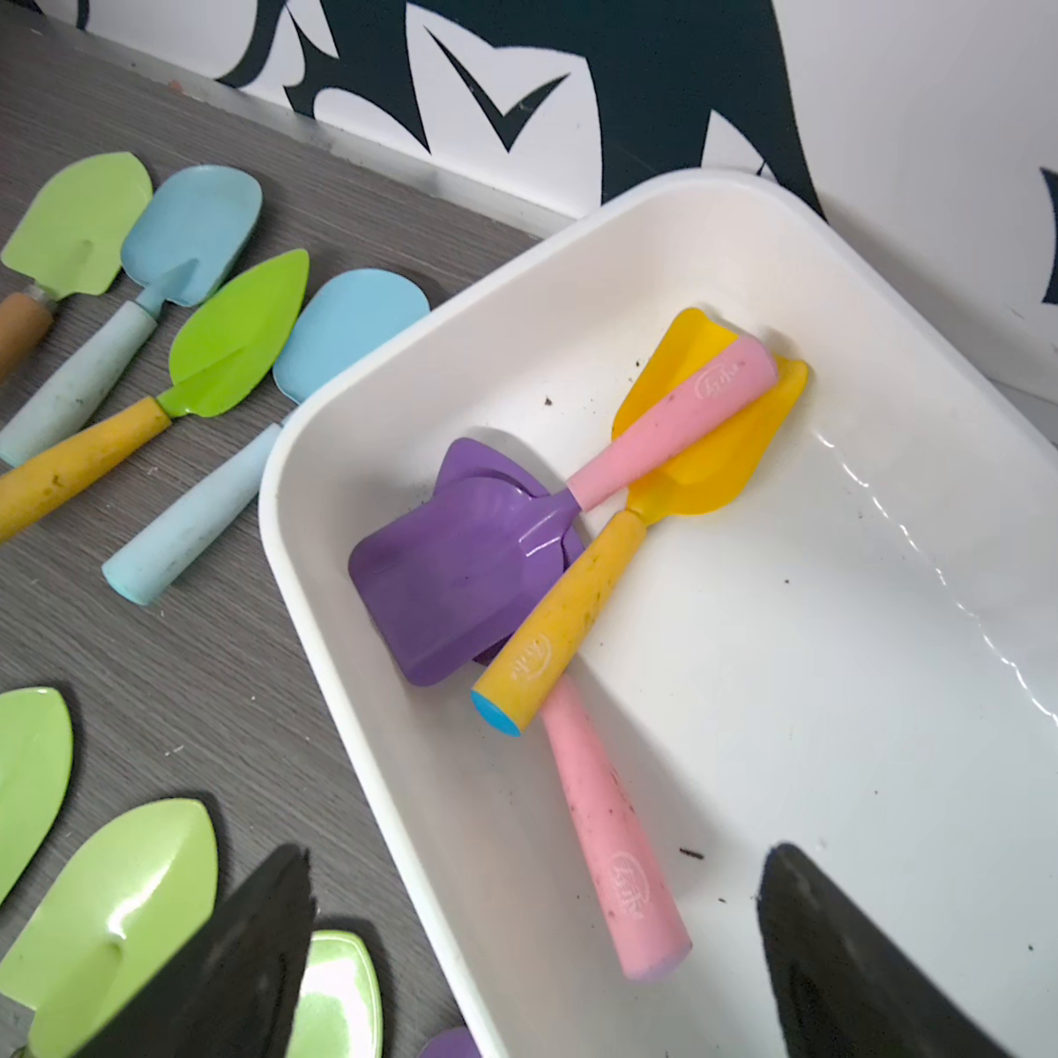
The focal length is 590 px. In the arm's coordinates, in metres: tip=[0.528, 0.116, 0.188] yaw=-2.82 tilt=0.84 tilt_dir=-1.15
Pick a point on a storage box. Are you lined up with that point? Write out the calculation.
Storage box: pixel (965, 688)
Where the gripper would land, going straight down: (585, 819)
Offset right in the picture ≈ 0.155 m
Offset up in the picture ≈ 0.047 m
Picture right, in the arm's axes = (cos(yaw), sin(yaw)) = (cos(-2.82), sin(-2.82)) = (-0.949, -0.316)
Picture up, in the arm's axes = (-sin(yaw), cos(yaw)) = (0.316, -0.949)
Move = offset right × picture right + offset up × picture up = 0.155 × (-0.949, -0.316) + 0.047 × (0.316, -0.949) = (-0.132, -0.094) m
New position = tip + move = (0.528, 0.116) + (-0.132, -0.094) = (0.396, 0.022) m
Distance to move = √((-0.132)² + (-0.094)²) = 0.162 m
Lined up (within 0.02 m)? 0.162 ≥ 0.02, so no
